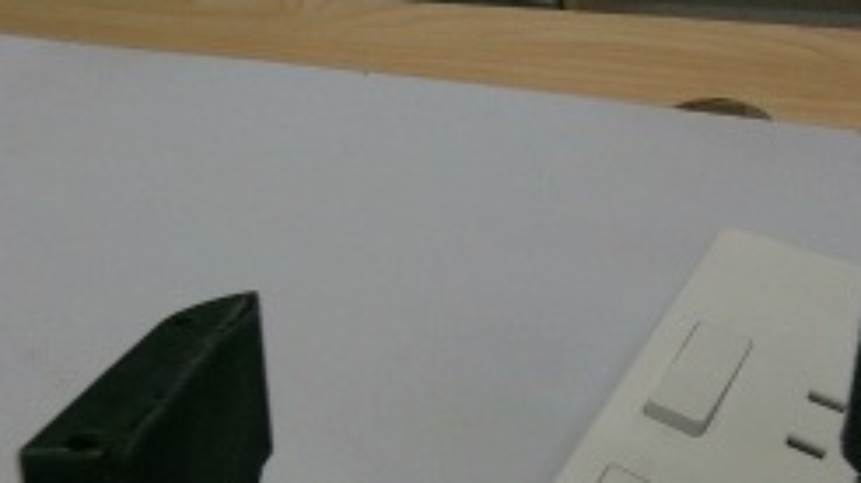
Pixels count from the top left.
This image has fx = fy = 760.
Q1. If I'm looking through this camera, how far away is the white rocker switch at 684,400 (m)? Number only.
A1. 0.168

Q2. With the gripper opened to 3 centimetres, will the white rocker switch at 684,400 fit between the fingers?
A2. Yep.

